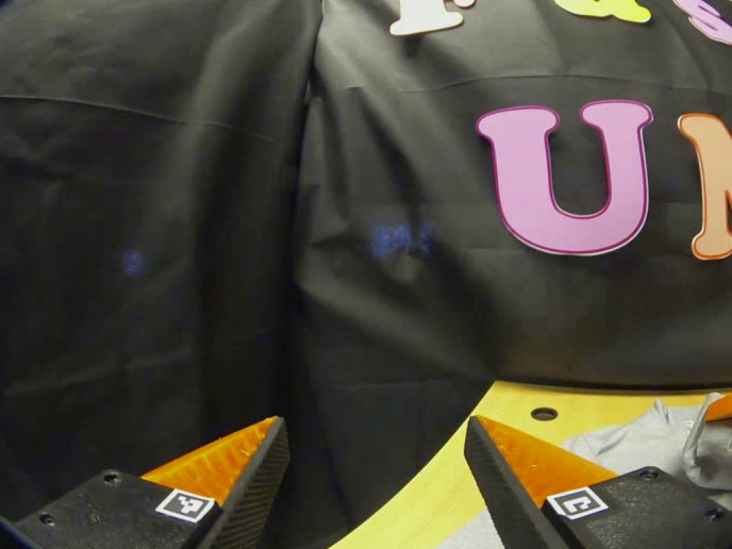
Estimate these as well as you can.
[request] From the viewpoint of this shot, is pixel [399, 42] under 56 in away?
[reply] yes
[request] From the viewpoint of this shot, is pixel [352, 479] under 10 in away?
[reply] no
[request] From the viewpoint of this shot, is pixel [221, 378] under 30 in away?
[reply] yes
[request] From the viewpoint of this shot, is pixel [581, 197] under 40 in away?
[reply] yes
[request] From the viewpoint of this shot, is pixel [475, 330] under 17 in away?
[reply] no
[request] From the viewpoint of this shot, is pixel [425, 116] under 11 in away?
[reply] no
